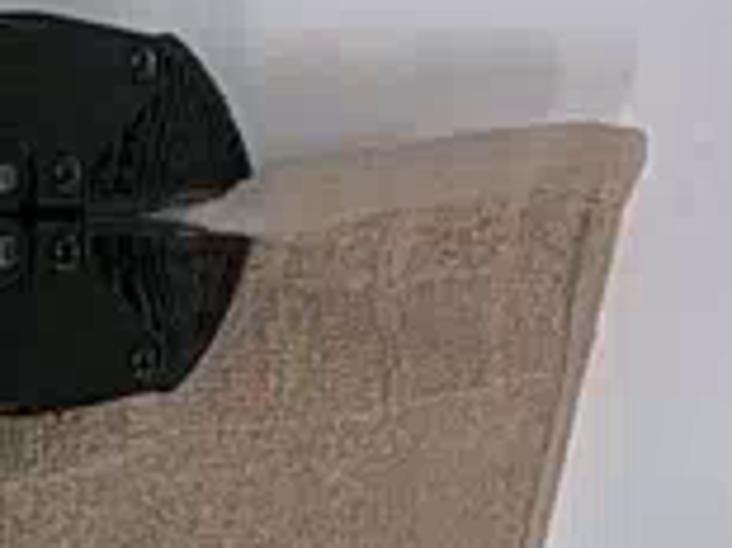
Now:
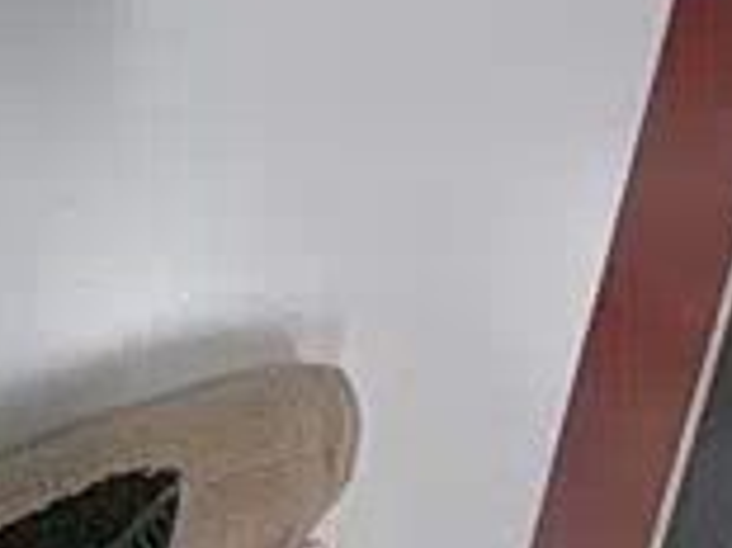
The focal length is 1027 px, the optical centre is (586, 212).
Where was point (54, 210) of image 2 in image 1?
out of view
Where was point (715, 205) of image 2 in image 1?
out of view
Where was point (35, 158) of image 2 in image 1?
out of view
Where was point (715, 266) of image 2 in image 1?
out of view
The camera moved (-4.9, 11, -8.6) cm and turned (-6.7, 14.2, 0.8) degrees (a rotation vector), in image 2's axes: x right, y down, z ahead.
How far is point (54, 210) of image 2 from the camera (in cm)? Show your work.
In image 1: out of view, so can't triangulate
Depth ≈ 26.1 cm
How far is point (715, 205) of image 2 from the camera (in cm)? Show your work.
In image 1: out of view, so can't triangulate
Depth ≈ 277.1 cm
